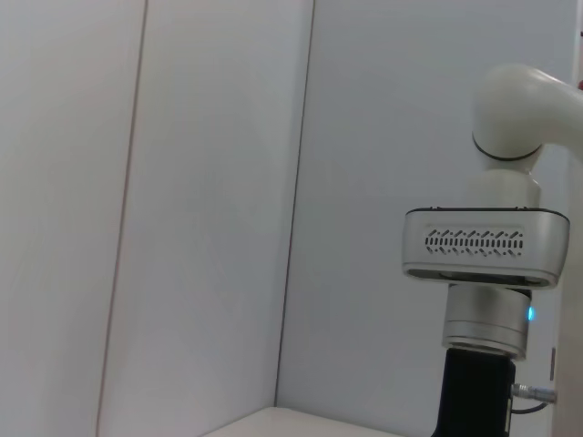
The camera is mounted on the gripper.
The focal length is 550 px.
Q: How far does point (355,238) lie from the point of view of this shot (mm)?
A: Depth: 856 millimeters.
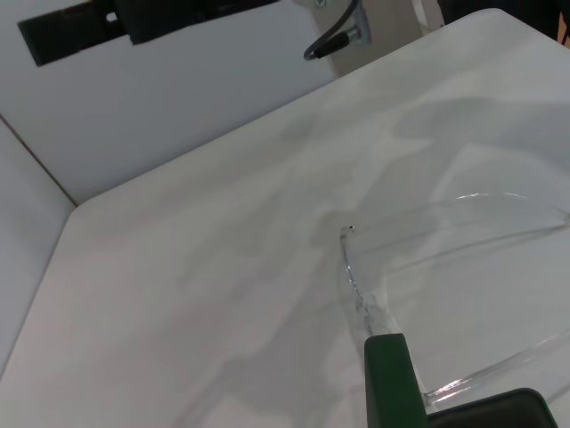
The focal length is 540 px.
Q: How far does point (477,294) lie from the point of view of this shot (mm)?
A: Depth: 340 millimeters.
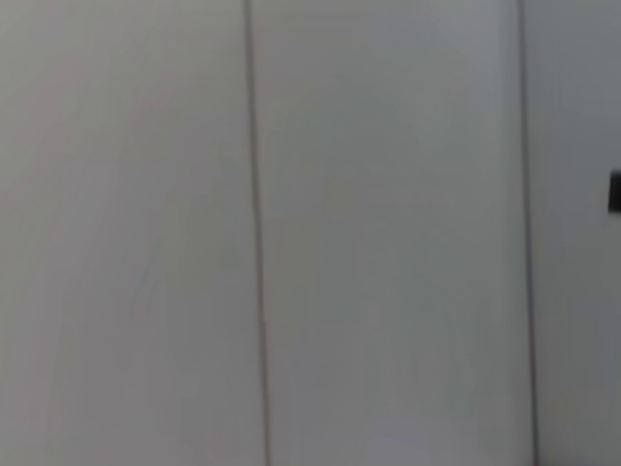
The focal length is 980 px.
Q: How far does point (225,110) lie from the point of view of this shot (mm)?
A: Depth: 609 millimeters.
